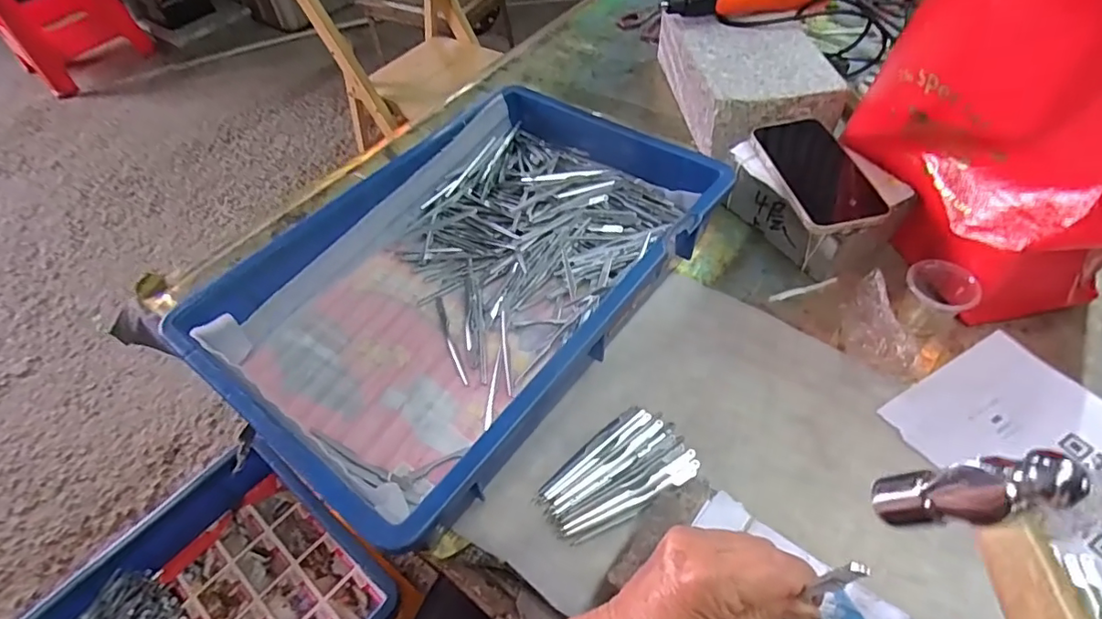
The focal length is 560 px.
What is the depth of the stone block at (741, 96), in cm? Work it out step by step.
Opposite edges: (668, 84), (849, 85)
Real size ≈ 21.5 cm
Apparent size = √((849 − 668)² + (85 − 84)²) = 181 px
Depth = focal length × real size ÷ apparent size = 560 × 21.5 ÷ 181 = 66.5 cm
